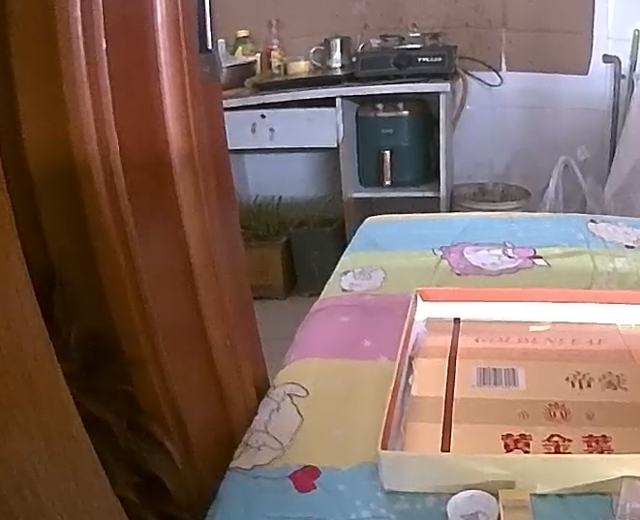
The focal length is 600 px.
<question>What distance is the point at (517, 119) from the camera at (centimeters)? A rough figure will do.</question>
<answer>Its depth is about 213 cm.</answer>
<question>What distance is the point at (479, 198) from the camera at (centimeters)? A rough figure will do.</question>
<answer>Its depth is about 210 cm.</answer>
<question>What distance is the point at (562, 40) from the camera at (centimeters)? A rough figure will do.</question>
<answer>Its depth is about 203 cm.</answer>
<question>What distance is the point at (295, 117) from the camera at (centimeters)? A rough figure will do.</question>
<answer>Its depth is about 188 cm.</answer>
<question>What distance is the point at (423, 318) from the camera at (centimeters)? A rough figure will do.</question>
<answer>Its depth is about 53 cm.</answer>
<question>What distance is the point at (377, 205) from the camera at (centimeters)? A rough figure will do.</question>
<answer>Its depth is about 202 cm.</answer>
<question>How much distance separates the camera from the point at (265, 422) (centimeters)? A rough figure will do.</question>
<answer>42 cm, roughly.</answer>
